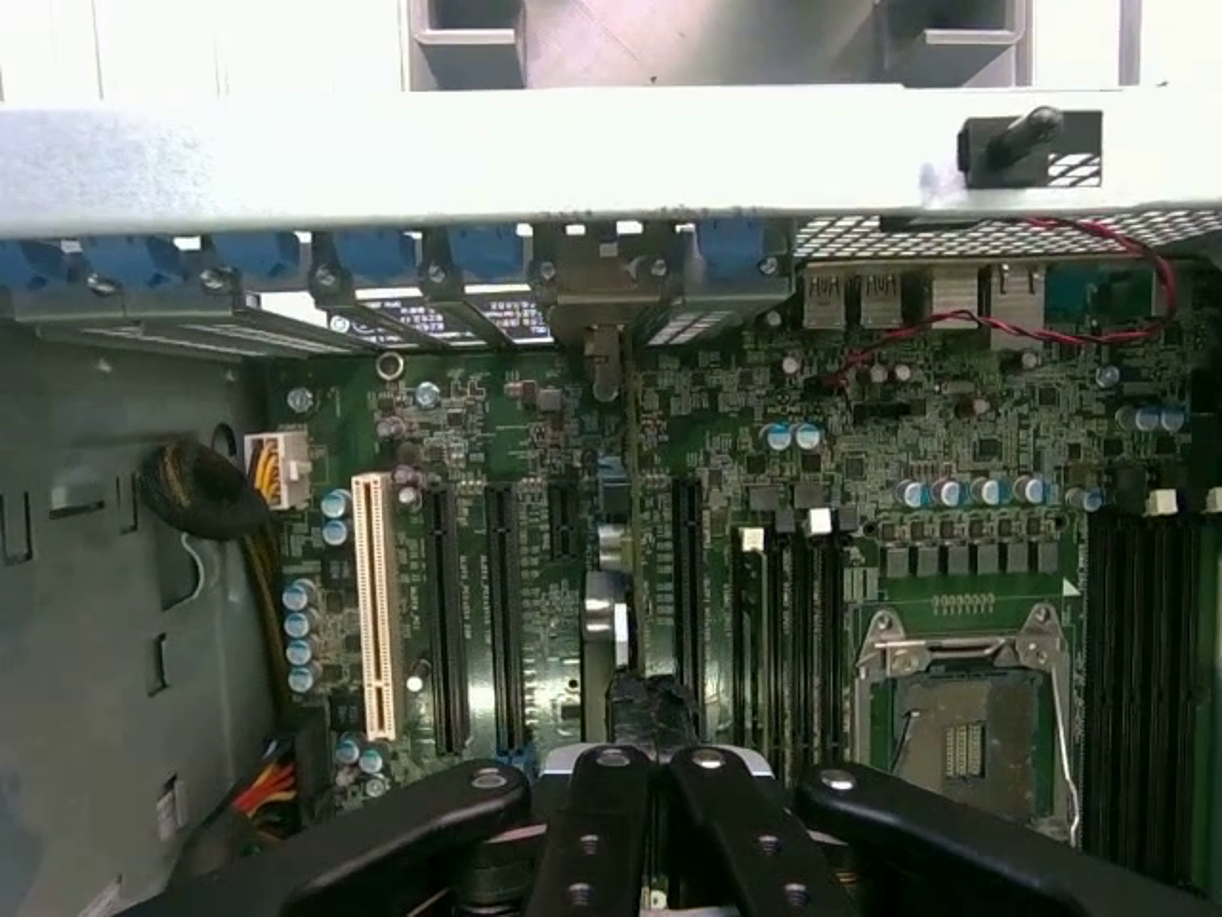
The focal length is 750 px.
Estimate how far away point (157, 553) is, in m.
0.193
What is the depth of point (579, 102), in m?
0.096
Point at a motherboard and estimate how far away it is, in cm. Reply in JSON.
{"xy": [842, 549], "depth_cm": 24.8}
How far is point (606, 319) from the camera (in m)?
0.165
